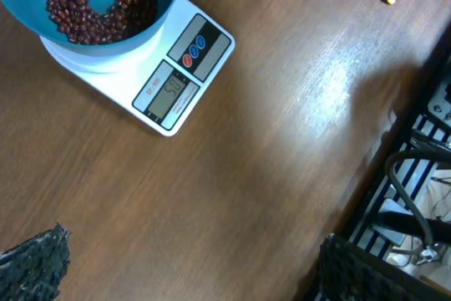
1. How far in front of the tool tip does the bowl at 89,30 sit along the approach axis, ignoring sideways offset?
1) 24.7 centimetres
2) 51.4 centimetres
1
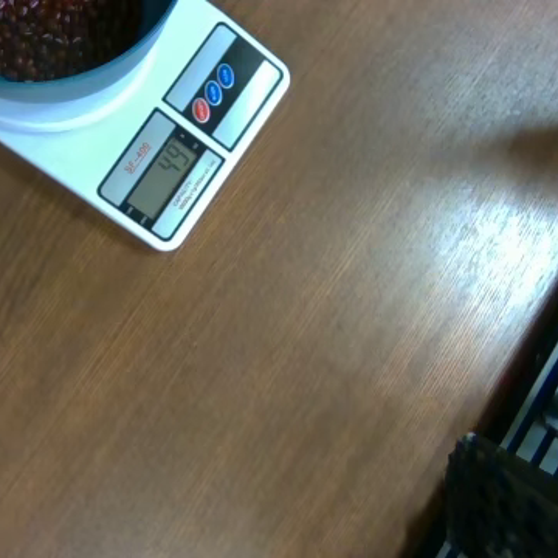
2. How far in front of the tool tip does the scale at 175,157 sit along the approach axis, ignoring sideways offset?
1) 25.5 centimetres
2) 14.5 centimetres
1
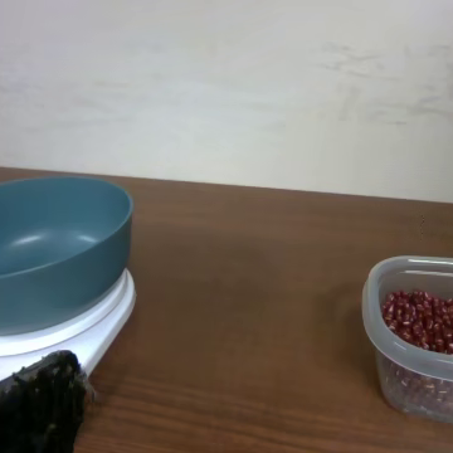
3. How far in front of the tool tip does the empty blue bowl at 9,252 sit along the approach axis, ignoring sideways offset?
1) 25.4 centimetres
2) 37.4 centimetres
1
